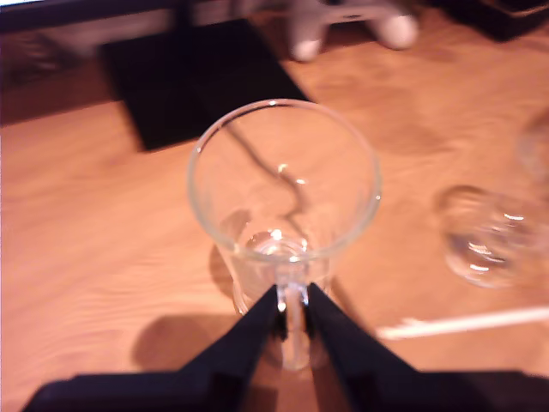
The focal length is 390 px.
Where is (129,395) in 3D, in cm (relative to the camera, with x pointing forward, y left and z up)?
(5.5, 2.2, -2.6)

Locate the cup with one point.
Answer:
[283, 184]

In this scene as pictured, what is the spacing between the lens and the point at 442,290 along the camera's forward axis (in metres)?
0.30

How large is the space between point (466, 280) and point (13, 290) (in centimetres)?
33.6

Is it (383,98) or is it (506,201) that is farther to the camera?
(383,98)

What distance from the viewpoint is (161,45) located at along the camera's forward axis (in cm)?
45.9

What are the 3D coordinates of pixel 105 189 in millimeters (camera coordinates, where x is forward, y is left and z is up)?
(334, 154, 21)

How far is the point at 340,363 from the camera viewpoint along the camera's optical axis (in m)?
0.08

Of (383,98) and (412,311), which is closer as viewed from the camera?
(412,311)

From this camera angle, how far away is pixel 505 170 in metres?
0.39

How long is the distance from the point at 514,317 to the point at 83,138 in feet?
1.30

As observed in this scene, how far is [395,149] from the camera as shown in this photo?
0.39 meters

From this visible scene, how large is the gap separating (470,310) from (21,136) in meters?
0.42

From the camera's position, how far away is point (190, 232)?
314 millimetres

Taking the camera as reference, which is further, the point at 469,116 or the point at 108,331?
the point at 469,116

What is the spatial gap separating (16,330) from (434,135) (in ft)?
1.31

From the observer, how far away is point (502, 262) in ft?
1.05

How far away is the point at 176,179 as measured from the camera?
1.136ft
